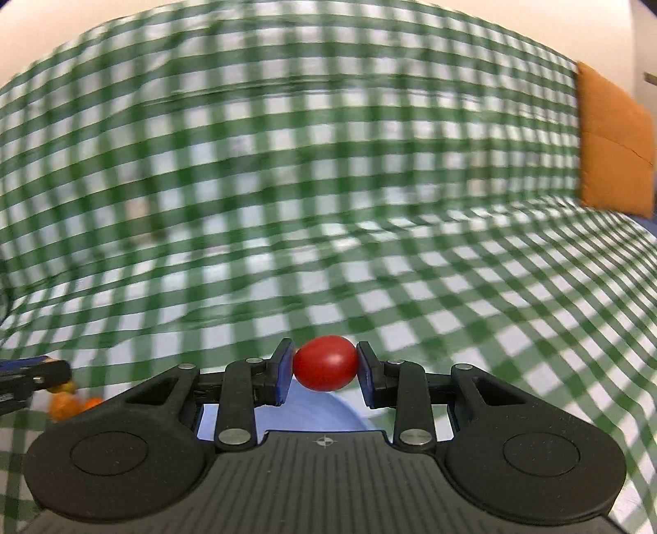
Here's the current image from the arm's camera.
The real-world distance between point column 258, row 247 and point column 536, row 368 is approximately 393 millimeters.
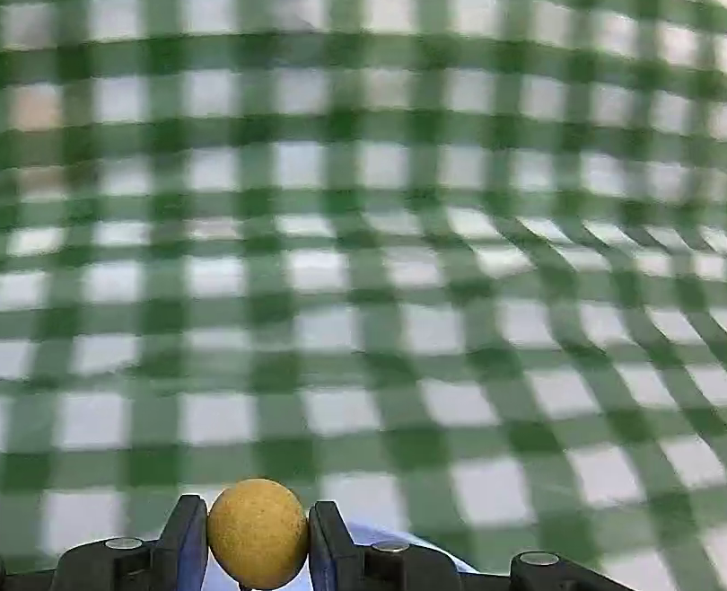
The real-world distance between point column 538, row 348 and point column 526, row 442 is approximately 77 millimeters.
